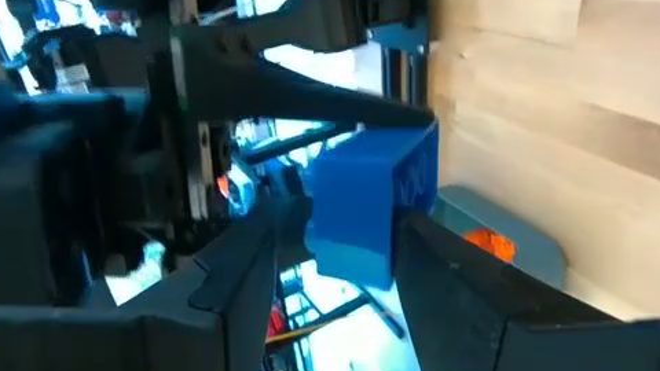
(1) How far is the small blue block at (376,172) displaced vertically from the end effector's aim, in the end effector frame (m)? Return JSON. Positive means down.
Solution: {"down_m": -0.013}
